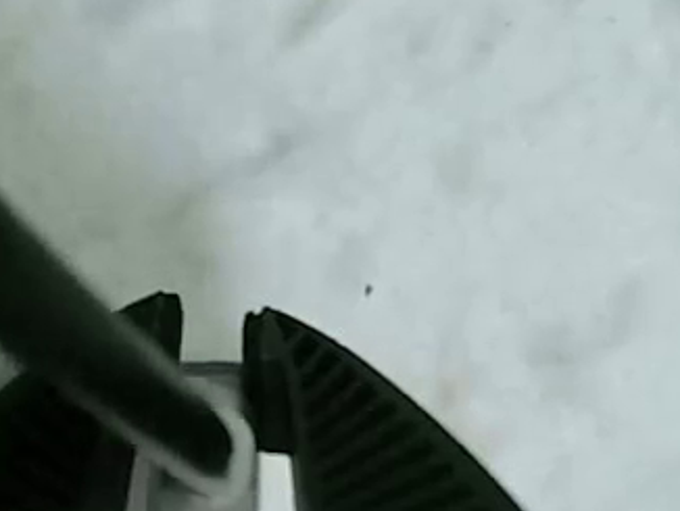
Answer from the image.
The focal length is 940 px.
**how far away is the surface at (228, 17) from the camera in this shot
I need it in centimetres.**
17.2 centimeters

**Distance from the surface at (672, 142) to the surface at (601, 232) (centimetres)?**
2.2 centimeters

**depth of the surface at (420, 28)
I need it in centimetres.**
17.6 centimeters

